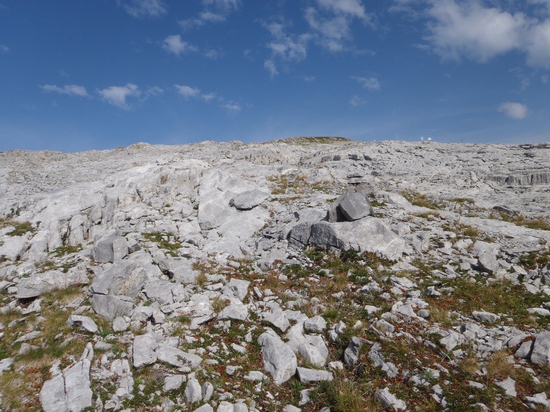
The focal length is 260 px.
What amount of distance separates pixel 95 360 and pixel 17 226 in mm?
15997

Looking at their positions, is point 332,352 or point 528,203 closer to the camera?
point 332,352

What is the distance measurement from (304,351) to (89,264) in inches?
412

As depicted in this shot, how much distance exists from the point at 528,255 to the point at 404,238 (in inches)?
186

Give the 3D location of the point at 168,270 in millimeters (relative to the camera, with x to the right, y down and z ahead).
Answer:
(-4417, 2659, 10961)

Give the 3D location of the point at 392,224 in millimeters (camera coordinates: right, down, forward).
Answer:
(6404, 1011, 14438)

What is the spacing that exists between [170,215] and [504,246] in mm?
17754

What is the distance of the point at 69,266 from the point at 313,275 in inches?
429

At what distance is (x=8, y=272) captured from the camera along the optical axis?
12070mm

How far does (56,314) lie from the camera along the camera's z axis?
906 cm

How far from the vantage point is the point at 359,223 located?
12836 millimetres

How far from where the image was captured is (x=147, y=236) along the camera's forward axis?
14031 mm

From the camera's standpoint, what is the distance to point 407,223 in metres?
14.5

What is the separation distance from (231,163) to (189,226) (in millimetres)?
17875

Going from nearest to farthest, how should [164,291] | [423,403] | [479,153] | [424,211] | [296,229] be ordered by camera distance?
1. [423,403]
2. [164,291]
3. [296,229]
4. [424,211]
5. [479,153]

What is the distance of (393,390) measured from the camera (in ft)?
20.3

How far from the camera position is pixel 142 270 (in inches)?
411

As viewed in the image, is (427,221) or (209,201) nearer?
(427,221)

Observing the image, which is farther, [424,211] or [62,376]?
[424,211]

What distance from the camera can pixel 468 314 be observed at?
8578 millimetres

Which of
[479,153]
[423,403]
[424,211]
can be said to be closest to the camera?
[423,403]

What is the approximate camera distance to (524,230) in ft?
44.1

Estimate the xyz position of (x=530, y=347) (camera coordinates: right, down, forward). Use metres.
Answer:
(6.50, 3.60, 6.74)
